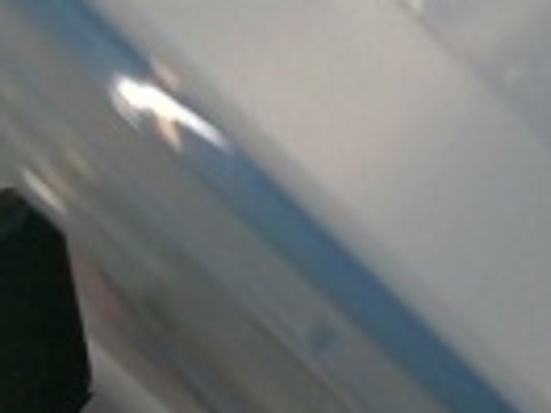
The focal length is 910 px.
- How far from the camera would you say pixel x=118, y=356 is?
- 129 mm
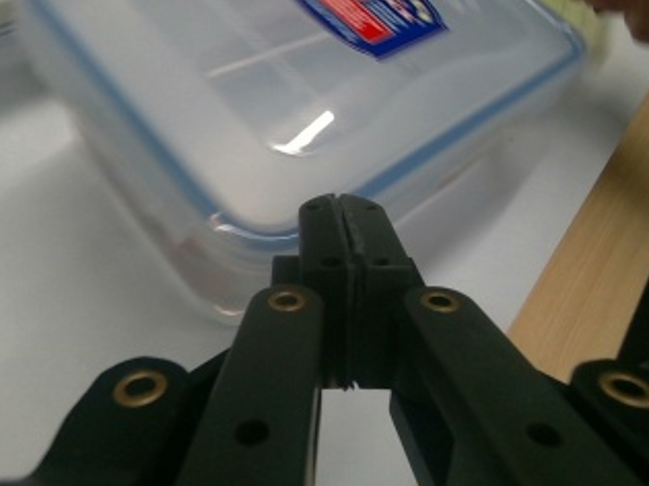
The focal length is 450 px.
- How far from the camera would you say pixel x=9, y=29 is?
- 191 mm
